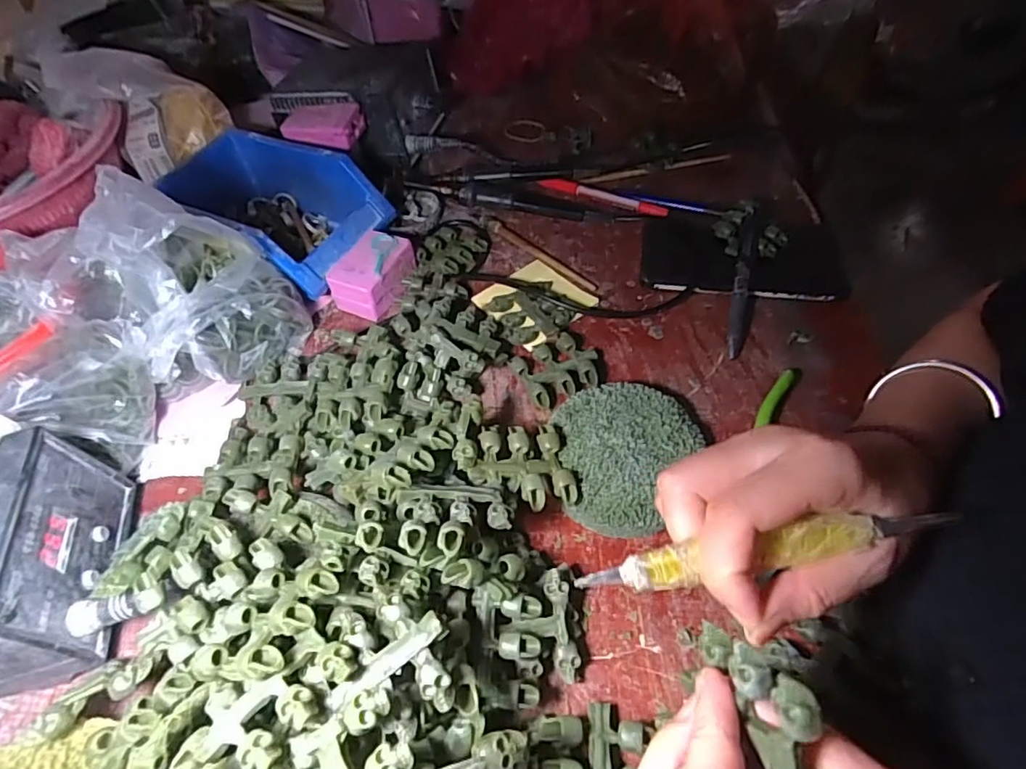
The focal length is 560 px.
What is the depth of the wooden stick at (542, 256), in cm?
50.4
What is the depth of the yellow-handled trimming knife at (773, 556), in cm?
22.3
